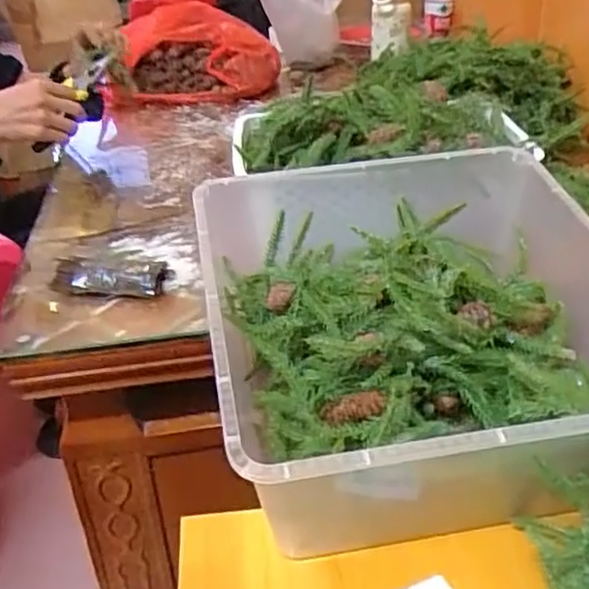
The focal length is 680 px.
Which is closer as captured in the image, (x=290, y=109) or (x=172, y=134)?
(x=290, y=109)

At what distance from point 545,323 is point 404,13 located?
1.047 meters

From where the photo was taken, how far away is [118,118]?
1.316 meters

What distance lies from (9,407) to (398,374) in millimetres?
1110

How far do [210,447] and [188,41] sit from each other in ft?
3.183

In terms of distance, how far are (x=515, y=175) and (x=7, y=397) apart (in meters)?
1.107

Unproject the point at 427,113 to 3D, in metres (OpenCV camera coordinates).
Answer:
(0.142, -0.193, 0.724)

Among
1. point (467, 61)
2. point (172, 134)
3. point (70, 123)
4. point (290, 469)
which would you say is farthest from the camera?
point (172, 134)

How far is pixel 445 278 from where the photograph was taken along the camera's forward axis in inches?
20.00

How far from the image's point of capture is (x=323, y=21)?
1.364m

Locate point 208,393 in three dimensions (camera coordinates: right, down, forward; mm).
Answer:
(-111, 127, 889)

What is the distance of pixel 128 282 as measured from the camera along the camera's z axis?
712 millimetres

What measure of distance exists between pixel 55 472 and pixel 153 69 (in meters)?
0.843

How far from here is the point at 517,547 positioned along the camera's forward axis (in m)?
0.487

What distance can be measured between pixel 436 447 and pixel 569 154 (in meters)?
0.723

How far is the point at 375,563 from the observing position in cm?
47.4

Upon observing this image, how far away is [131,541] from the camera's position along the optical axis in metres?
0.843

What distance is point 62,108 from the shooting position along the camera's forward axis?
0.849 meters

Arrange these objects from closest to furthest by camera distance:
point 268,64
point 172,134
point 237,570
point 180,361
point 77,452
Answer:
point 237,570
point 180,361
point 77,452
point 172,134
point 268,64

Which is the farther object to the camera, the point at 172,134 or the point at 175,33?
the point at 175,33

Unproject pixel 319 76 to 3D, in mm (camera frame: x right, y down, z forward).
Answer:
(55, -480, 1490)

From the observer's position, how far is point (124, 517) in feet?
2.703

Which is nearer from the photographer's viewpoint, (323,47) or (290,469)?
(290,469)
